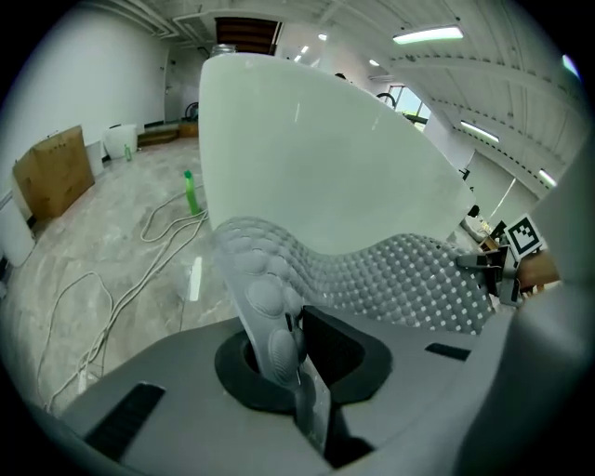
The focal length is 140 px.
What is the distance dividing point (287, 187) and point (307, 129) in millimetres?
113

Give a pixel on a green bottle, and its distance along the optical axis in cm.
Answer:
(191, 193), 53.2 cm

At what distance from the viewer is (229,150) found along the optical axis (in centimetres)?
20.2

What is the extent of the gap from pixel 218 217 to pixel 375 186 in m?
0.39

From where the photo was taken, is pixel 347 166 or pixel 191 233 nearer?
pixel 347 166

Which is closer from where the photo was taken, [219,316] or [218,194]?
[218,194]

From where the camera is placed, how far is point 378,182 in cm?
29.9

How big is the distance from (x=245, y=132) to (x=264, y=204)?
0.15 metres

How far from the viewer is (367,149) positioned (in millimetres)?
238

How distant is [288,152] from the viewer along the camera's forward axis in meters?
0.22

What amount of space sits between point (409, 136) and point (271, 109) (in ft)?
0.96

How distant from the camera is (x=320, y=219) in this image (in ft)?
1.16

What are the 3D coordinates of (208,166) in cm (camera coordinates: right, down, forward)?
(-17.2, -13.7, 22.7)

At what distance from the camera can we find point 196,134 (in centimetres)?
201.6

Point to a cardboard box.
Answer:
(54,171)

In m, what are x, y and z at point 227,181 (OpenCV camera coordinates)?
(-0.137, -0.108, 0.244)

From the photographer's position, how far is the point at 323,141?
0.715ft

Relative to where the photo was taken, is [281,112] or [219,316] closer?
[281,112]

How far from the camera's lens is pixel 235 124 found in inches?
6.82
